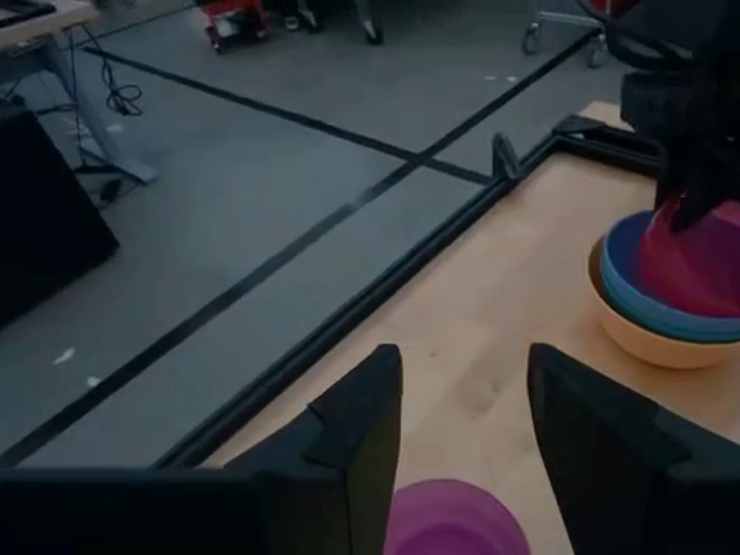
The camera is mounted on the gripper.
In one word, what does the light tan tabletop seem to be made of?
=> Wood
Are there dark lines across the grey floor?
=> Yes, there are.
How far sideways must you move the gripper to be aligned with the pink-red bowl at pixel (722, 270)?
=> 25.6 cm to the right
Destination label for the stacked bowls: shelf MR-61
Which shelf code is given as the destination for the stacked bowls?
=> The stacked bowls should go to shelf MR-61.
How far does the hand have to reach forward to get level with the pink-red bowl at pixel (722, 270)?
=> 32.7 cm
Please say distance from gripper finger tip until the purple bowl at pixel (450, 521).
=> 30.1 cm
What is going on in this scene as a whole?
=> A gripper's dark jaws reach over a light tabletop with a black raised border, where a purple round item sits near the jaws. To the right, another dark gripper holds a pink-red bowl in a stack of colourful bowls. Beyond the table is a grey floor marked with dark lines.
